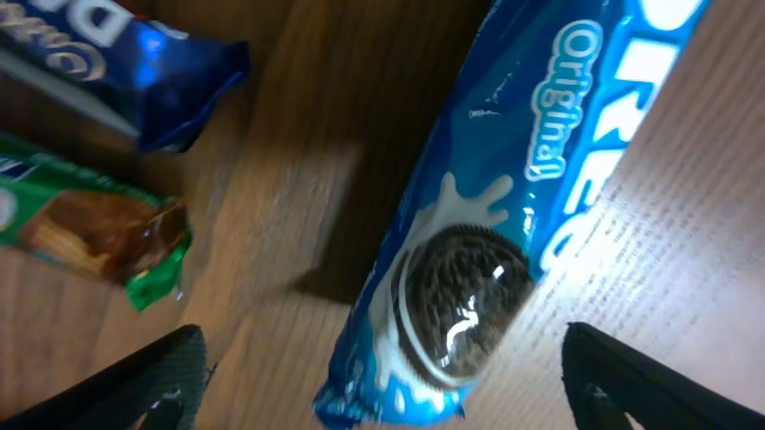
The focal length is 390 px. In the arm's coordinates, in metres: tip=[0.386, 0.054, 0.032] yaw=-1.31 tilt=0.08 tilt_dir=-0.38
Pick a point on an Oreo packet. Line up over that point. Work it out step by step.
Oreo packet: at (571, 59)
Going straight down, the gripper lands at: (377, 336)
Error right in the image ~ 0.041 m
Error up in the image ~ 0.068 m
Image right, in the arm's axes = (cos(yaw), sin(yaw)) = (cos(-1.31), sin(-1.31)) = (0.258, -0.966)
Image up, in the arm's axes = (-sin(yaw), cos(yaw)) = (0.966, 0.258)
Move = error right * image right + error up * image up = 0.041 * (0.258, -0.966) + 0.068 * (0.966, 0.258) = (0.076, -0.022) m
Goal = tip + move = (0.386, 0.054) + (0.076, -0.022) = (0.462, 0.032) m
Length of the move = sqrt(0.076**2 + (-0.022)**2) = 0.079 m
Lined up to begin with (within 0.02 m)? 0.079 >= 0.02, so no
